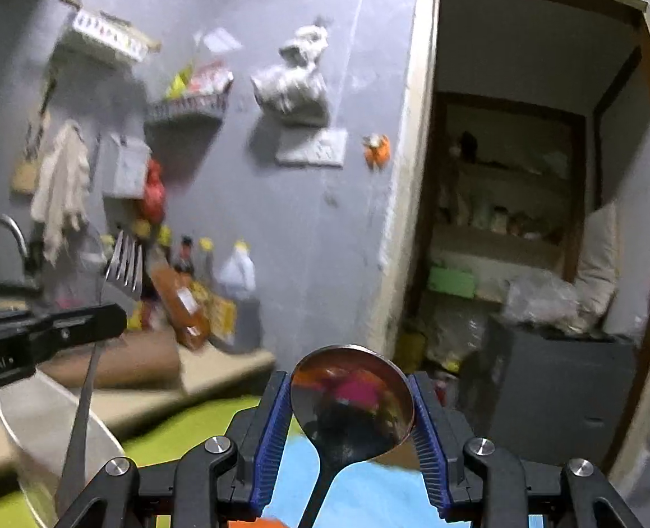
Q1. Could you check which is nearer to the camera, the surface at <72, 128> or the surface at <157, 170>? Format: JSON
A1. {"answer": "surface at <72, 128>"}

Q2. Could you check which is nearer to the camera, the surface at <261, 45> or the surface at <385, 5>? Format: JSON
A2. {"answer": "surface at <385, 5>"}

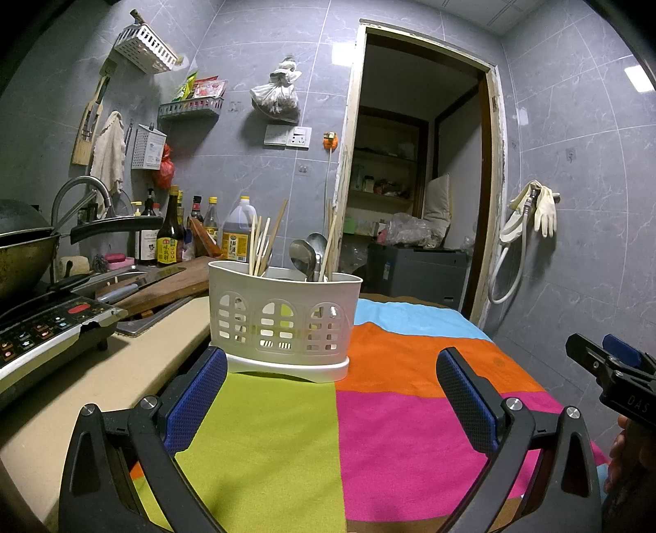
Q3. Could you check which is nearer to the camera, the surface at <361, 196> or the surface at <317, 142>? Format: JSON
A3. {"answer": "surface at <317, 142>"}

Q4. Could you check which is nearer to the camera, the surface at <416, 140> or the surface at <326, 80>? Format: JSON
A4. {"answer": "surface at <326, 80>"}

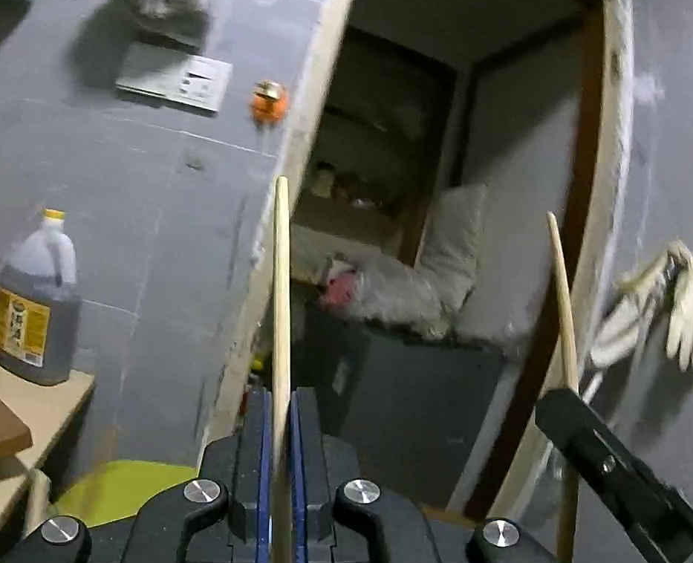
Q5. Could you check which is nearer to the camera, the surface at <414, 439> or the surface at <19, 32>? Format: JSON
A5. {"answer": "surface at <19, 32>"}

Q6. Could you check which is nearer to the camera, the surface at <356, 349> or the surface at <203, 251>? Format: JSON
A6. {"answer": "surface at <203, 251>"}

